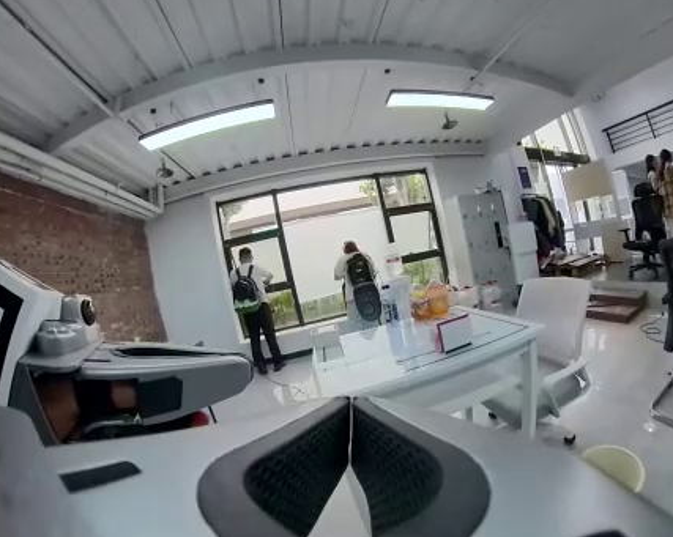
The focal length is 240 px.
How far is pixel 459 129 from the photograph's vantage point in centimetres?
321.9

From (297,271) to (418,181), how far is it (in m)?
2.605

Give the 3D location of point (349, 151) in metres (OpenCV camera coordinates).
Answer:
(0.172, -1.758, 3.412)

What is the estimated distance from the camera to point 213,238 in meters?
3.310

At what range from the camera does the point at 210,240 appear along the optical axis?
10.836ft

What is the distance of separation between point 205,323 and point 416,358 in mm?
3389

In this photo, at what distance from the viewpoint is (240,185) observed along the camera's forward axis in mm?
3375

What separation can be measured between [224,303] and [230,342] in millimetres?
583

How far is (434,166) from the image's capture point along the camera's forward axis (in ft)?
12.148

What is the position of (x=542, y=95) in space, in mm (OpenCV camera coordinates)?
(2688, -2397, 2142)

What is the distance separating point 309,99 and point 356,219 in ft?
6.443

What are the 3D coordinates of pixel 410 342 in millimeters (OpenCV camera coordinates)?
(277, 278, 841)

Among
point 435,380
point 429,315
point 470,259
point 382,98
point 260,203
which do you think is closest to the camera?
point 435,380

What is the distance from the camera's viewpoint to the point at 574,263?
9.263ft

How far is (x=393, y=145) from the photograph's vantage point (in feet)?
11.442

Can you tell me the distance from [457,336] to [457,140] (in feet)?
13.801

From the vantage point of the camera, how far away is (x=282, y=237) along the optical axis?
364.1cm

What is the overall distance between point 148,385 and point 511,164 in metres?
5.605

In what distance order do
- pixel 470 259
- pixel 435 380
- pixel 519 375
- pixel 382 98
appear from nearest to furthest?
pixel 435 380 < pixel 519 375 < pixel 382 98 < pixel 470 259

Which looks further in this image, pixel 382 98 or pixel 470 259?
pixel 470 259

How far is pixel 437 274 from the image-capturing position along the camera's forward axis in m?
3.984

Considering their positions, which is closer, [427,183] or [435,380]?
[435,380]
